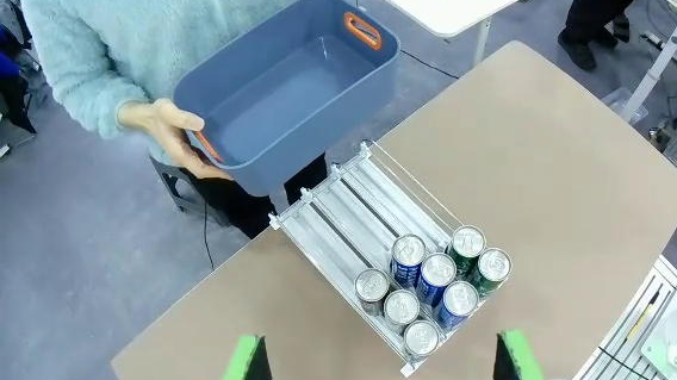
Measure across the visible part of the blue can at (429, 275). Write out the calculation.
Actual span ≈ 4.5 cm
Opposite edges: (421, 269), (446, 286)
Apparent span = sqrt((446 - 421)^2 + (286 - 269)^2) = 30 px
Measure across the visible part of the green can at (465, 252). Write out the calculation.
Actual span ≈ 4.7 cm
Opposite edges: (449, 244), (477, 258)
Apparent span = sqrt((477 - 449)^2 + (258 - 244)^2) = 31 px
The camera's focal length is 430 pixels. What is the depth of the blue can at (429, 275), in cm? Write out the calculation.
Distance from the camera = focal length * actual span / apparent span = 430 * 4.5 / 30 = 64.5 cm
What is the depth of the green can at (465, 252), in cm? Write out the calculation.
Distance from the camera = focal length * actual span / apparent span = 430 * 4.7 / 31 = 65.2 cm
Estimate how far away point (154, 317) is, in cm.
155.6
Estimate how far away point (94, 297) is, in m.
1.570
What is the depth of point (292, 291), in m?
0.744
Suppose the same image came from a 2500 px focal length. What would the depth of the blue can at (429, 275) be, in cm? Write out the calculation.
Distance from the camera = focal length * actual span / apparent span = 2500 * 4.5 / 30 = 375.0 cm
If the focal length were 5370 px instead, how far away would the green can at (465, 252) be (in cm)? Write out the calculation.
Distance from the camera = focal length * actual span / apparent span = 5370 * 4.7 / 31 = 814.2 cm
